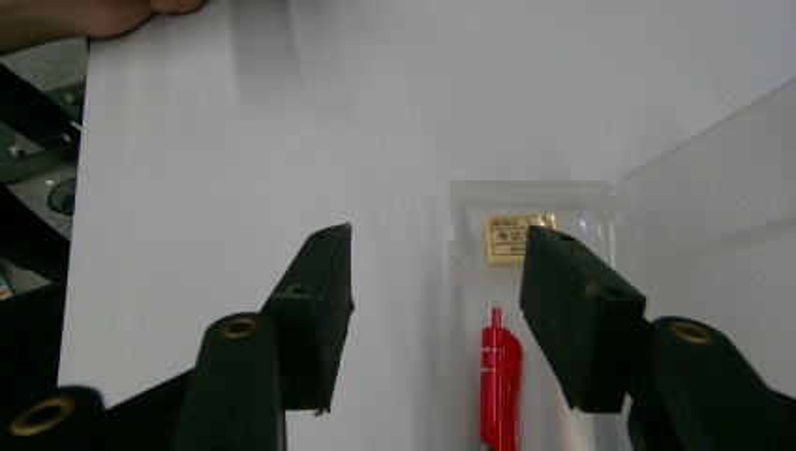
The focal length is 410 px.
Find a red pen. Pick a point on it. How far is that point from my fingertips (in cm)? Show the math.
Where the fingertips would meet: at (429, 249), depth ≈ 11.2 cm
Red pen: at (502, 374), depth ≈ 15.9 cm
Forward = object depth - fingertip depth = 15.9 - 11.2 = 4.7 cm
Right of the fingertips ≈ 3.2 cm
Down from the fingertips ≈ 5.2 cm
Straight-line distance = √(forward² + right² + down²) = √(4.7² + 3.2² + 5.2²) = 7.7 cm
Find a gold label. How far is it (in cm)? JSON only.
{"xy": [511, 233], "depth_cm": 18.0}
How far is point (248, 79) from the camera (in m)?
0.26
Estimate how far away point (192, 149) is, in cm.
23.6
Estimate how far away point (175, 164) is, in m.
0.23
